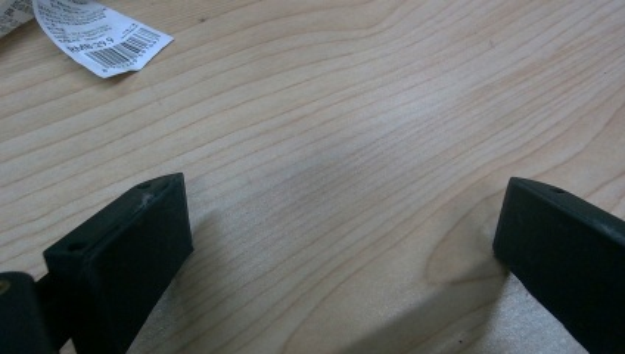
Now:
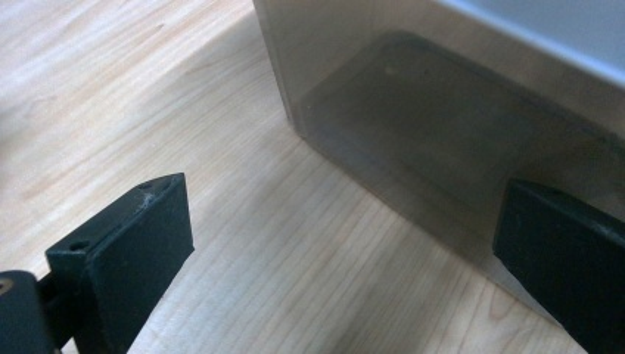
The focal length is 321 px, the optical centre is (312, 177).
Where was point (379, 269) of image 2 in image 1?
out of view
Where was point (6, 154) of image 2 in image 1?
out of view
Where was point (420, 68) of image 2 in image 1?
out of view
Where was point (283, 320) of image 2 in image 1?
out of view
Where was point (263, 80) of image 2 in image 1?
out of view
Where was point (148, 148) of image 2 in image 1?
out of view
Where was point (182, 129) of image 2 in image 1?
out of view
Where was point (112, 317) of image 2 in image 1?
on the gripper
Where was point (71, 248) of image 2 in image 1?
on the gripper
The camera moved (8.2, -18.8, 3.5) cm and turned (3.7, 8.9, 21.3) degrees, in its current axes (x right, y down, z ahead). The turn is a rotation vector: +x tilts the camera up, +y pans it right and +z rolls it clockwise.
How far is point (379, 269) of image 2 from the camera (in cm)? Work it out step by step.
Same point in image 1: out of view, so can't triangulate
Depth ~ 15.2 cm
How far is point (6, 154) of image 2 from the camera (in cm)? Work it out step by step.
Same point in image 1: out of view, so can't triangulate
Depth ~ 19.0 cm
